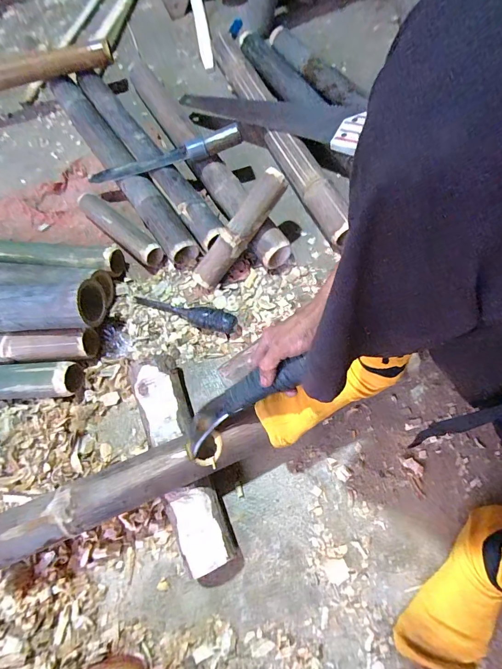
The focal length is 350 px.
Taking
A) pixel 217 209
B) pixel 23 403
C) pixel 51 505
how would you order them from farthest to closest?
pixel 217 209
pixel 23 403
pixel 51 505

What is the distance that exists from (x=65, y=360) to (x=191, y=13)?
0.979 meters

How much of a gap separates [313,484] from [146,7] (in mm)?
1250

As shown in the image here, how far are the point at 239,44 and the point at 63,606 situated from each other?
112.1cm

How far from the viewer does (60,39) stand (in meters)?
1.042

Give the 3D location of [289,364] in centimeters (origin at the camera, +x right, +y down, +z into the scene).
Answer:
(4.3, 3.4, 39.9)

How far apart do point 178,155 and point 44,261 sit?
1.042 ft

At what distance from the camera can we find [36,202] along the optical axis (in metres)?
0.770

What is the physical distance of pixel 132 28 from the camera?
943mm

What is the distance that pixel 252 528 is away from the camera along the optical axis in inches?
19.95

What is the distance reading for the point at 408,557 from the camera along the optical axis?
474mm

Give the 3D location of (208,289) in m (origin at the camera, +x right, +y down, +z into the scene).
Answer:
(-0.076, -0.080, 0.628)

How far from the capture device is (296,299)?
630mm

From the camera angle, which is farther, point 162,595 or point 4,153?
point 4,153

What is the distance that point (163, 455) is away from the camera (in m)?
0.456

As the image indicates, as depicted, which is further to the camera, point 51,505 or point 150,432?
point 150,432

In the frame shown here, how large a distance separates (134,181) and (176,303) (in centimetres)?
26.6

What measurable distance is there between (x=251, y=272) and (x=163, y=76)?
2.028 ft

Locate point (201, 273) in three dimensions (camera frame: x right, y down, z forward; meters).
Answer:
(-0.085, -0.106, 0.608)

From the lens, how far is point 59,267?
24.54 inches

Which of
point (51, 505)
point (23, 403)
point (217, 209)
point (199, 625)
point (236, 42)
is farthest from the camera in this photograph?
point (236, 42)

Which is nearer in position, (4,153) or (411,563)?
(411,563)

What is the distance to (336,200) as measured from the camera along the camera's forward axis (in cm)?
61.7
